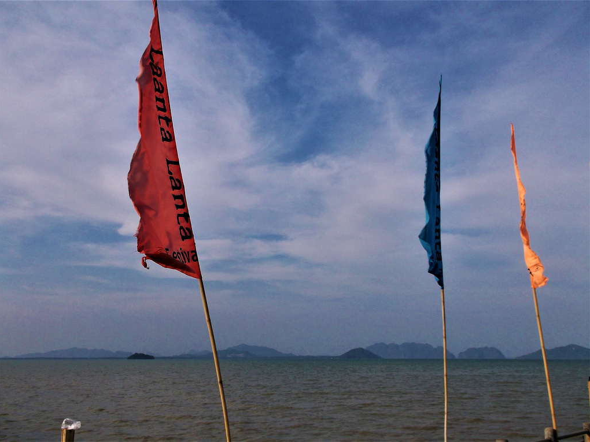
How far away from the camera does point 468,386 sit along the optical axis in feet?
127

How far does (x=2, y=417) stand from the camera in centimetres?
2272

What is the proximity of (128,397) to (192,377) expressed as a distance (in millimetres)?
27820

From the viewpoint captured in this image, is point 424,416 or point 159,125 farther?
point 424,416

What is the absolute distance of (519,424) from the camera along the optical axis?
61.5 ft

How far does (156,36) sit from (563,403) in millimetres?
32434

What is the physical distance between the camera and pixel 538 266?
862cm

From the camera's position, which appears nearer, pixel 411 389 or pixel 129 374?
pixel 411 389

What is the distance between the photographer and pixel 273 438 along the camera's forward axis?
1684cm

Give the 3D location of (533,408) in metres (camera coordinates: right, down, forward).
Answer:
(14.21, 11.19, 23.90)

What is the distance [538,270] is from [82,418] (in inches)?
977

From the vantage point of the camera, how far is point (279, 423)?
19.9 m

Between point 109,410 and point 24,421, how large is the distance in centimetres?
493

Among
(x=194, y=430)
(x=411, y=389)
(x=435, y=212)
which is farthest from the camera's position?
(x=411, y=389)

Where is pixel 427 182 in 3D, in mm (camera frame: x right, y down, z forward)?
(2559, -748, 7735)

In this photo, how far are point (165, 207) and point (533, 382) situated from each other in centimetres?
5295

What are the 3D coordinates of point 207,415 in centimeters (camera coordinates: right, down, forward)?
(-500, 1112, 2287)

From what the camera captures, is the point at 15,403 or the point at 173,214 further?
the point at 15,403

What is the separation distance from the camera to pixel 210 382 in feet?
156

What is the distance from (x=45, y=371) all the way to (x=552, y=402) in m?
92.0

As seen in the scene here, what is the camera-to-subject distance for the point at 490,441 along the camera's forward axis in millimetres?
15334

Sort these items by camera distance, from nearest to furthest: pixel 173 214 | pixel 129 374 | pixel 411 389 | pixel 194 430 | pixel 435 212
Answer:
pixel 173 214, pixel 435 212, pixel 194 430, pixel 411 389, pixel 129 374

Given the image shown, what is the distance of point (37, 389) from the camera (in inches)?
1599
